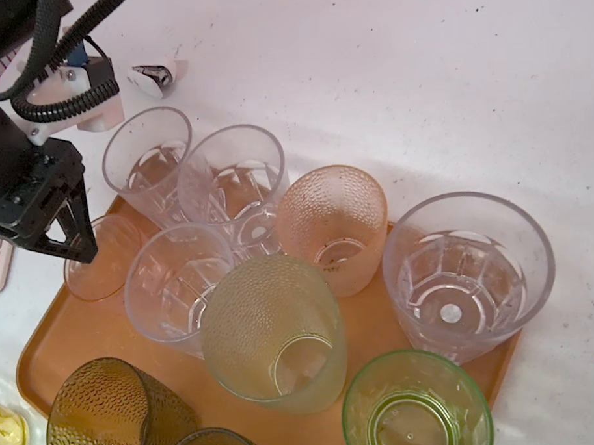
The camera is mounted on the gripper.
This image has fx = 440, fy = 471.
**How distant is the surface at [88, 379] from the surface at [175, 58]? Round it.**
Close to 41 centimetres.

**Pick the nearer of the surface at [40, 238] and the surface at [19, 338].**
The surface at [40, 238] is closer.

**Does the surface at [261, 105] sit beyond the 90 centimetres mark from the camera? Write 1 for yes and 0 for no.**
0

